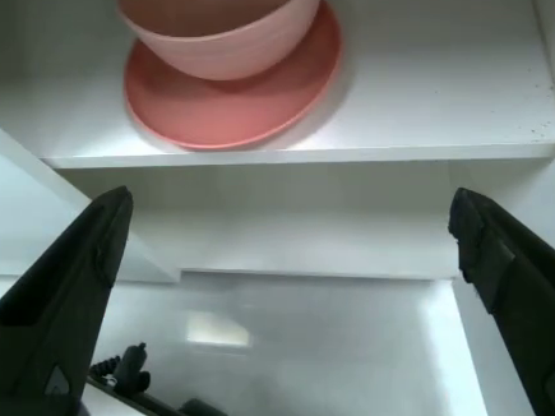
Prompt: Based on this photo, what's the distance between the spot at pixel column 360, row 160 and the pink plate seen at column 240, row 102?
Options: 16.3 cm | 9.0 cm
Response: 9.0 cm

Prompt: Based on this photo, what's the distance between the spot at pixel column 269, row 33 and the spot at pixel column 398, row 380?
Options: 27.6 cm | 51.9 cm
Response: 51.9 cm

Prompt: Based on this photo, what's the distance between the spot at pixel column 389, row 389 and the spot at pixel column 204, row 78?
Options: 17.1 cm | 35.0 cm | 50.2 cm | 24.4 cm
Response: 50.2 cm

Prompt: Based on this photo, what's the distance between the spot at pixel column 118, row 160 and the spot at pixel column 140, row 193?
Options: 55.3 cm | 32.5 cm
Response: 32.5 cm

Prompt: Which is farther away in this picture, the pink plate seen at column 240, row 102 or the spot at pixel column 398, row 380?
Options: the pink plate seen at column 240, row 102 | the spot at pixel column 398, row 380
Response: the spot at pixel column 398, row 380

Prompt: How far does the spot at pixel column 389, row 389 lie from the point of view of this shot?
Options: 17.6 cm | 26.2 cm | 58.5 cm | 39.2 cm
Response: 58.5 cm

